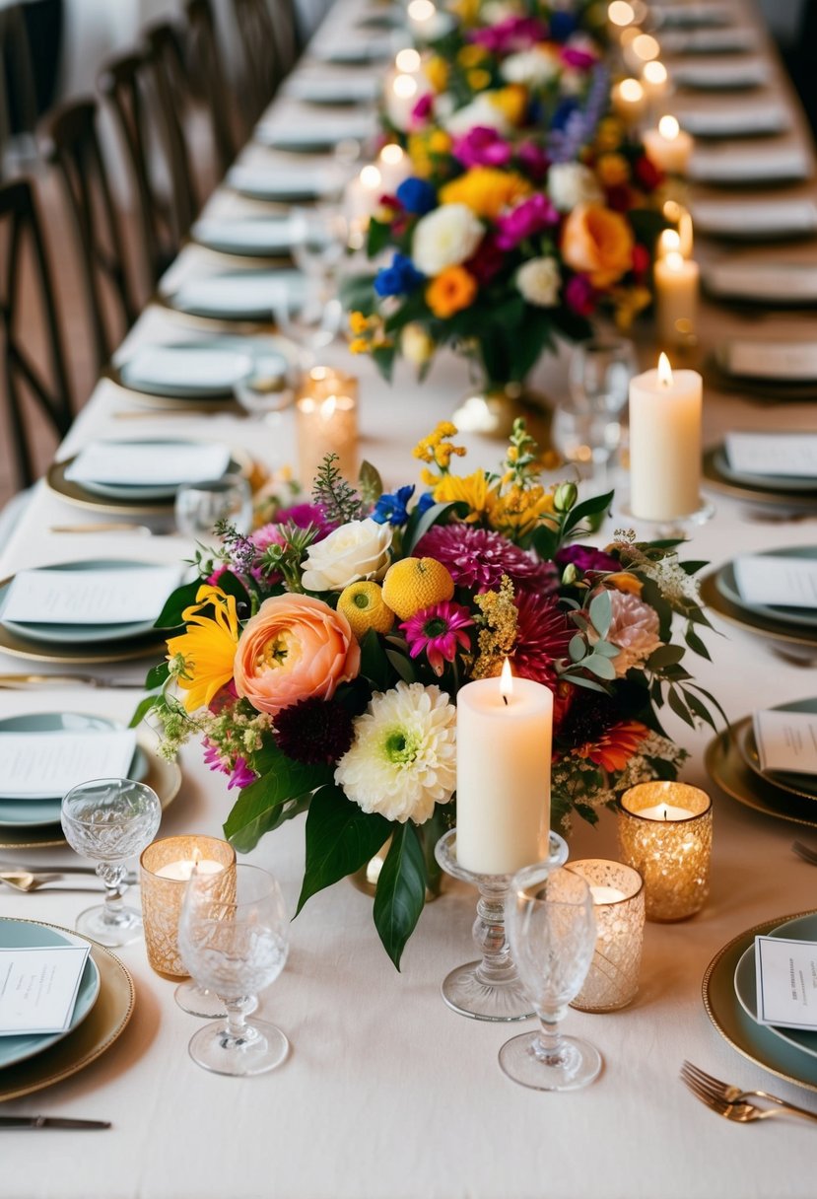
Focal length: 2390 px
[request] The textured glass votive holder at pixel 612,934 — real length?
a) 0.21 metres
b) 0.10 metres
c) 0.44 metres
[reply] b
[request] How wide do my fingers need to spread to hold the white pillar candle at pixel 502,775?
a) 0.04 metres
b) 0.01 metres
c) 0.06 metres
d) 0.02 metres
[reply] c
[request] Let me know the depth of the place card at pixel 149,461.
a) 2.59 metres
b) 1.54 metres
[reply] a
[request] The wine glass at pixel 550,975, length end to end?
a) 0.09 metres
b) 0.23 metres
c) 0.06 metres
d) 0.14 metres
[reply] d
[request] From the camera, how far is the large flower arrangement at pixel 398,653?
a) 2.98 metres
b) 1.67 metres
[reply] b
